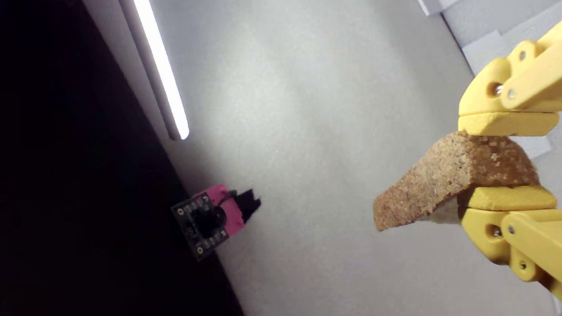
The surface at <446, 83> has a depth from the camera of 24.0 inches.
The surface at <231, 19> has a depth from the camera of 21.1 inches.
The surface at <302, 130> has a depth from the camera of 21.1 inches.
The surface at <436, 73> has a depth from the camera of 23.9 inches.
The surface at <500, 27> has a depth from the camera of 23.3 inches.
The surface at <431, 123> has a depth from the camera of 23.4 inches.
